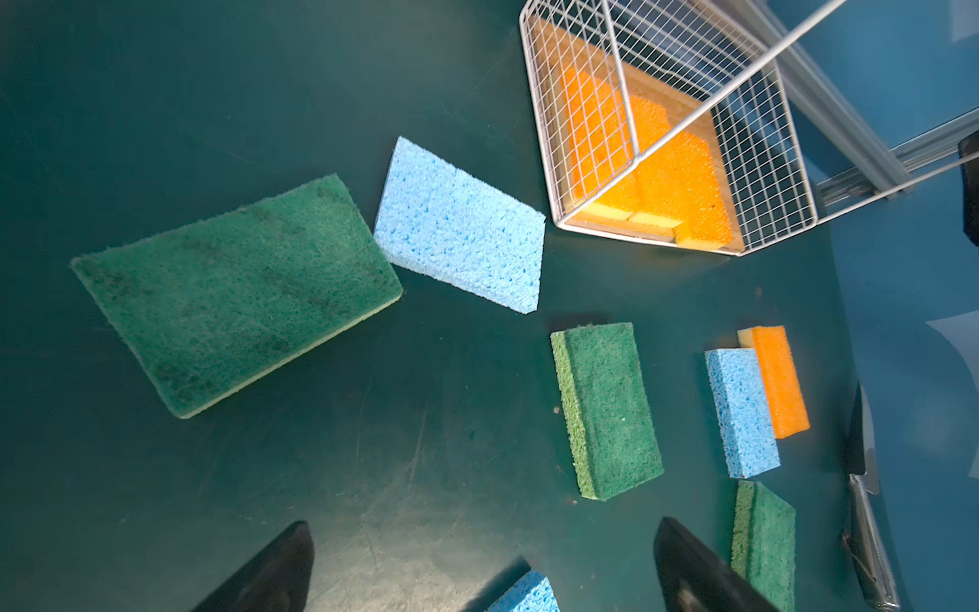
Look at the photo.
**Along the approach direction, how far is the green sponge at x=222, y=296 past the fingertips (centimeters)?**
8.1 centimeters

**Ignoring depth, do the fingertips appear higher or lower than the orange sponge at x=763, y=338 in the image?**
lower

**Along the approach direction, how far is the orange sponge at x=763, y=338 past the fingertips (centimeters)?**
26.7 centimeters

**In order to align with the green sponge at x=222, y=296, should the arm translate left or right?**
left

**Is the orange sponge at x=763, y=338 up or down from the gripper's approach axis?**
down

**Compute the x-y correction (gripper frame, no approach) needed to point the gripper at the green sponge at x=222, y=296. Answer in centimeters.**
left by 11.8 centimeters and up by 2.9 centimeters

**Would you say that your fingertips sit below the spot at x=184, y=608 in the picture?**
no

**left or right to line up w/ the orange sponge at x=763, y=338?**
right

